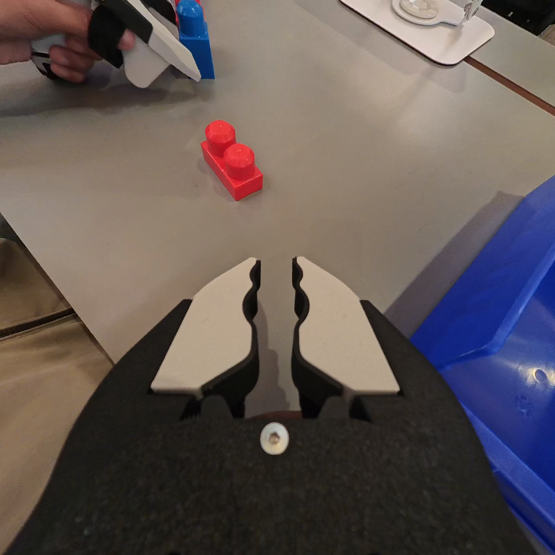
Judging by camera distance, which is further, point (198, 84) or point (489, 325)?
point (198, 84)

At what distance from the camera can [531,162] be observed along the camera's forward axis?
11.17 inches

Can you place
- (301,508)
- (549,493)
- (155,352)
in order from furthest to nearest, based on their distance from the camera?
(549,493) > (155,352) > (301,508)

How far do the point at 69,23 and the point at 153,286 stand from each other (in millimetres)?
236

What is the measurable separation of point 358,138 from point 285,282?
200 mm

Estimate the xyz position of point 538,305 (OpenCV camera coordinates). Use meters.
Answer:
(0.241, 0.025, 0.215)

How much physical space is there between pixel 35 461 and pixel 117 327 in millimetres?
93

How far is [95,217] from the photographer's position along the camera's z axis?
209 millimetres

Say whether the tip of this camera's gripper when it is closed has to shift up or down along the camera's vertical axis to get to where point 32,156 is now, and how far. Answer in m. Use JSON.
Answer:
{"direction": "up", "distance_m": 0.108}

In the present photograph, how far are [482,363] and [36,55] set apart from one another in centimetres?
49.8

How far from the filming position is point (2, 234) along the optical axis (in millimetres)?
311

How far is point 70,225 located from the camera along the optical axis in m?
0.204

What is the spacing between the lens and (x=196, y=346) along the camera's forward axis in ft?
0.244

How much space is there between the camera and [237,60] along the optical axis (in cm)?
30.1

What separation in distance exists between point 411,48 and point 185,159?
1.247 ft

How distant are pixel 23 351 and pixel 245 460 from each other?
0.805ft

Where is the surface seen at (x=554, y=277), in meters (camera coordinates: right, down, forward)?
(0.269, 0.000, 0.227)

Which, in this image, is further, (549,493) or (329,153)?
(329,153)

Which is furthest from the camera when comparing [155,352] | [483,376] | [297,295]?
[483,376]

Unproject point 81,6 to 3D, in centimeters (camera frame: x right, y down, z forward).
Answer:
(-16.7, -23.1, 19.8)

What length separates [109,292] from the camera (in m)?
0.188

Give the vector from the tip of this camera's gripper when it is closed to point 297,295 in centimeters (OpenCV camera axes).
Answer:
(0.9, 1.7, -4.2)

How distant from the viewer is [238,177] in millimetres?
211

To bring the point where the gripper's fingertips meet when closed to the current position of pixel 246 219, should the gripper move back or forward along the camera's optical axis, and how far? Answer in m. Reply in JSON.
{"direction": "forward", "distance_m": 0.079}

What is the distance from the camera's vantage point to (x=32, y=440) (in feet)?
0.512

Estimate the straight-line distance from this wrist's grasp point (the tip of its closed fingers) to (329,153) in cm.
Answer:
18.5

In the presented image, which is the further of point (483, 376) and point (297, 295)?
point (483, 376)
